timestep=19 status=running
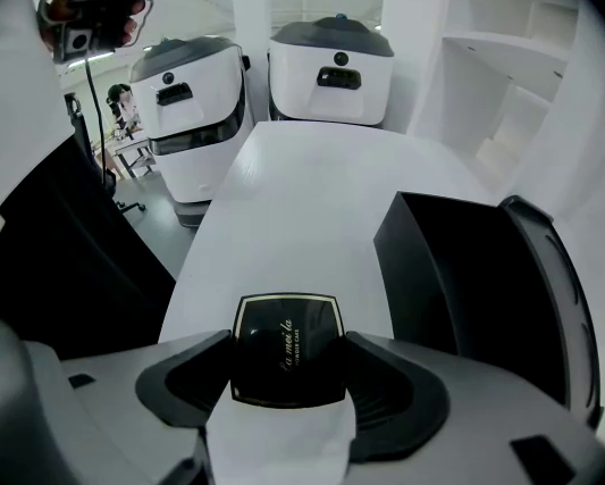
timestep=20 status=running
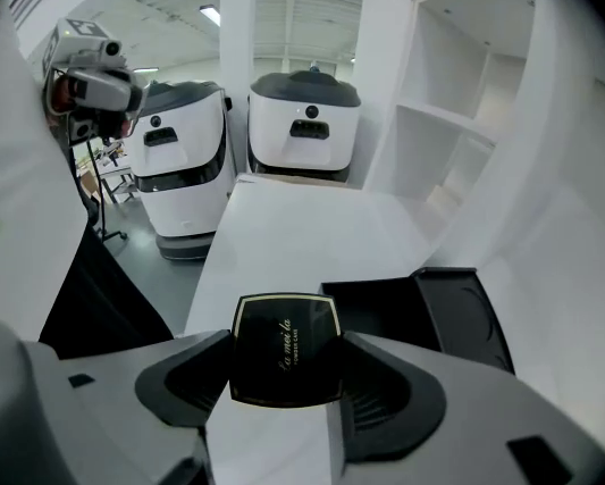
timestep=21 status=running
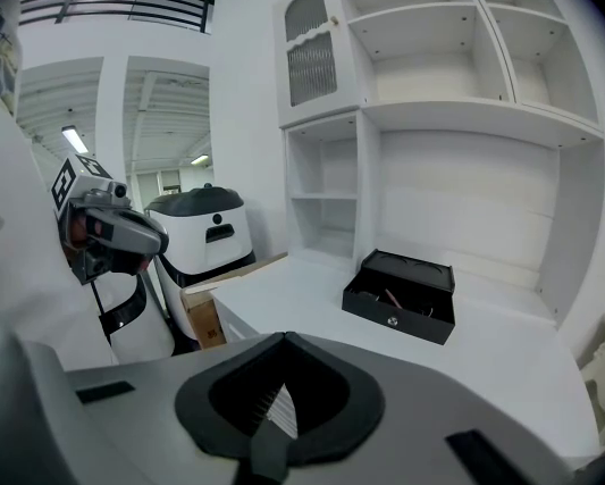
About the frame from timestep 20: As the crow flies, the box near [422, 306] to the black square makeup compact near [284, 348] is 7.2 in.
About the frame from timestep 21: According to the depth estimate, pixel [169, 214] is 26.4 in from the camera.
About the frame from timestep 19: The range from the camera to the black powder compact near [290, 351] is 3.5 in.
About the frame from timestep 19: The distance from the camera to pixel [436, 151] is 12.2 in.
